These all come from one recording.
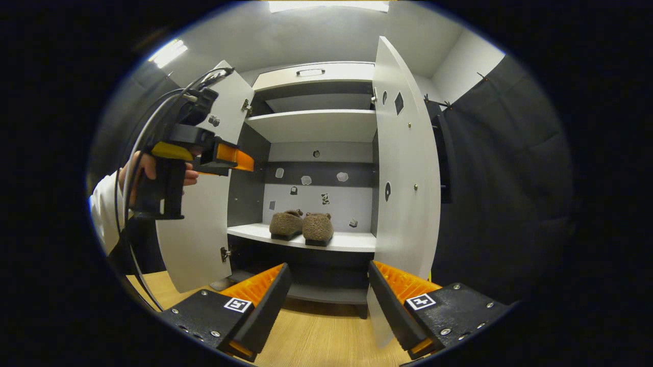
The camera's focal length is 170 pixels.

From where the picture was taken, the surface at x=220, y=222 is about 44 cm away.
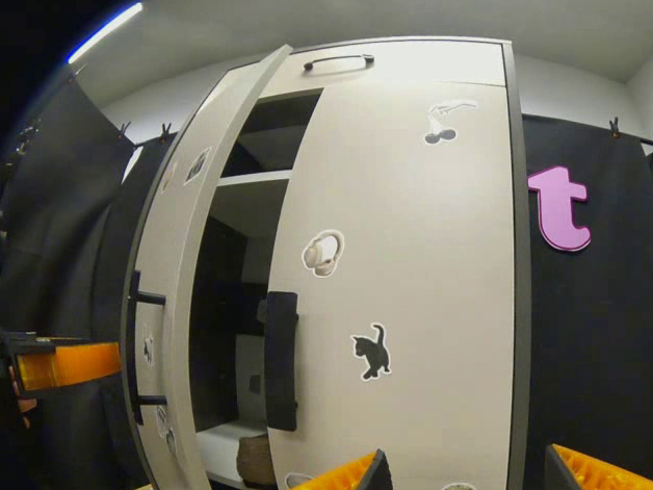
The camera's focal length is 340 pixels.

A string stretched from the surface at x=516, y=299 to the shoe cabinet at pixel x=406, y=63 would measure 42 cm.
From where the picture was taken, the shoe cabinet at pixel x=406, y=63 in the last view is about 43 cm away.
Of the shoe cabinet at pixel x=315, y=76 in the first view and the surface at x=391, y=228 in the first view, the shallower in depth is the surface at x=391, y=228 in the first view.
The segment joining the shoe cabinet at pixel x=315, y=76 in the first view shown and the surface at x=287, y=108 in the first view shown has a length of 26 cm.
